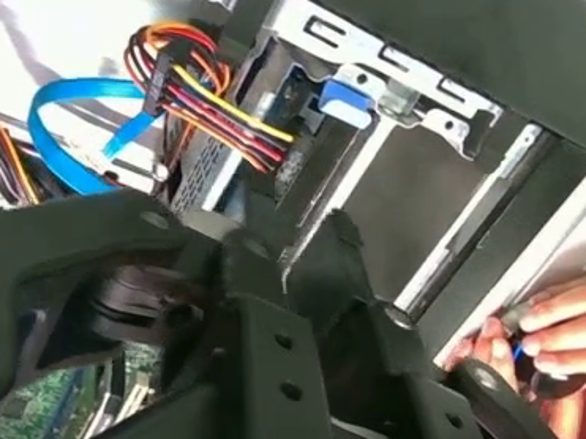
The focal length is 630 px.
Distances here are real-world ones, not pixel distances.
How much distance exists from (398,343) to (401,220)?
176 mm

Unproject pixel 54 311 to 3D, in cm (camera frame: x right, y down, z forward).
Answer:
(-3.5, 1.3, 8.8)

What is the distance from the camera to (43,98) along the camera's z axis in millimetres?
203

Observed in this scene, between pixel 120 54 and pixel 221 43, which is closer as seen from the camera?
pixel 221 43

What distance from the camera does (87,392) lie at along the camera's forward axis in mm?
370

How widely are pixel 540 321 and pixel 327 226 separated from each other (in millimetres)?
362

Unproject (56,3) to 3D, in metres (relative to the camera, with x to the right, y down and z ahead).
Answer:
(-0.121, -0.110, 0.317)

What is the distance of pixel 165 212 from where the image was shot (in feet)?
0.380

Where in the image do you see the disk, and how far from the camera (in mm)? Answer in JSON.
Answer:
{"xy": [345, 98], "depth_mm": 200}

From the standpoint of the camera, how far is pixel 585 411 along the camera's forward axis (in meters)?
0.672

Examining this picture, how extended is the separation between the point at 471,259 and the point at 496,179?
0.096 ft

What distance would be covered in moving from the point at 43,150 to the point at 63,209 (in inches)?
3.58

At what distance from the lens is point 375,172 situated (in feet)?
1.090

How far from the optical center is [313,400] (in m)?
0.081

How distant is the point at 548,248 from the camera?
0.471 meters

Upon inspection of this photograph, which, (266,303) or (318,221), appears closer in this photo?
(266,303)

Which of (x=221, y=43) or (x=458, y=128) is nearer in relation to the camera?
(x=221, y=43)

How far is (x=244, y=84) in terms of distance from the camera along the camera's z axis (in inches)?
9.78
